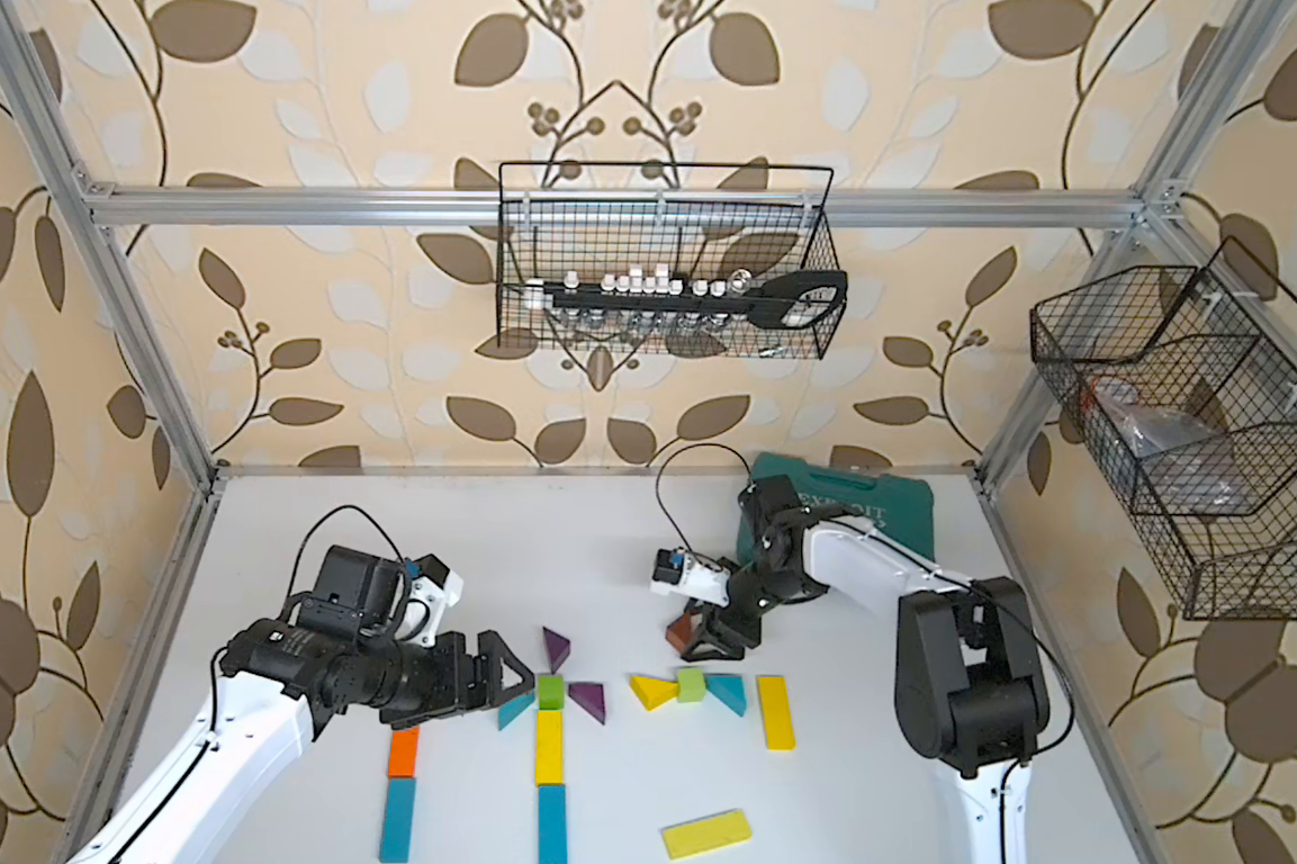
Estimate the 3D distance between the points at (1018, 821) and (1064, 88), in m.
0.736
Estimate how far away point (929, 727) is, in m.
0.620
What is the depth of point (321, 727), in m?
0.576
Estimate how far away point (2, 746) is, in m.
0.837
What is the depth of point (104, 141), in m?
0.900
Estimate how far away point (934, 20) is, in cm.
80.4
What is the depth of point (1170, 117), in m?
0.872
